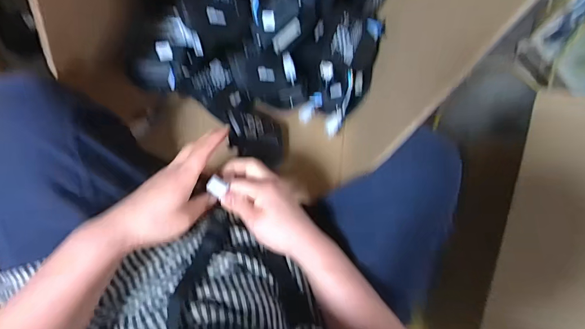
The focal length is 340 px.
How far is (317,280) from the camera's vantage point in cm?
36.2

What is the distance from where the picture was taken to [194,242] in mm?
426

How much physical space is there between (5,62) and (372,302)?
86.2 cm

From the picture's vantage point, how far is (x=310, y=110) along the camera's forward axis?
0.651 meters

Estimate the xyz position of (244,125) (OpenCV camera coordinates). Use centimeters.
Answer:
(-7.2, -5.9, 51.5)

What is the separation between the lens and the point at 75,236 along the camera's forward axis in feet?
1.077

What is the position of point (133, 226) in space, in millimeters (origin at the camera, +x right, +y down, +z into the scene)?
(-156, 61, 337)

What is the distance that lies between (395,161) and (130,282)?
33.2 centimetres

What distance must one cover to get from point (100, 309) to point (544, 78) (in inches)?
39.68

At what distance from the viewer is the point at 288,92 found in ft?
2.099

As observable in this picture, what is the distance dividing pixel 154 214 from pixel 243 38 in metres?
0.386

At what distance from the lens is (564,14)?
83.4 centimetres

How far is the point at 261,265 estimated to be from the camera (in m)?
0.412

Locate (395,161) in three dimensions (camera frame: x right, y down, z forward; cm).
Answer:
(12.1, -0.4, 40.3)

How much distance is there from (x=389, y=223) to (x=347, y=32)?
350 millimetres

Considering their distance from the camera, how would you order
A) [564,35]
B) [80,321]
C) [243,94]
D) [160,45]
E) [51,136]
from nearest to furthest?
[80,321], [51,136], [160,45], [243,94], [564,35]

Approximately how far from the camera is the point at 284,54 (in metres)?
0.599

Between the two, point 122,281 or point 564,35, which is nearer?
point 122,281

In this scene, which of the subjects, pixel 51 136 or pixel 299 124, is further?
pixel 299 124

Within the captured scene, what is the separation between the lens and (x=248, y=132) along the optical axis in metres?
0.519

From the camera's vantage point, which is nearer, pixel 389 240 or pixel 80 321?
pixel 80 321

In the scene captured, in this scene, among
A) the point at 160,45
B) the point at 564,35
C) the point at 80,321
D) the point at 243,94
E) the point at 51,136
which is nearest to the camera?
the point at 80,321

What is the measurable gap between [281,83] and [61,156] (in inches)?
14.89
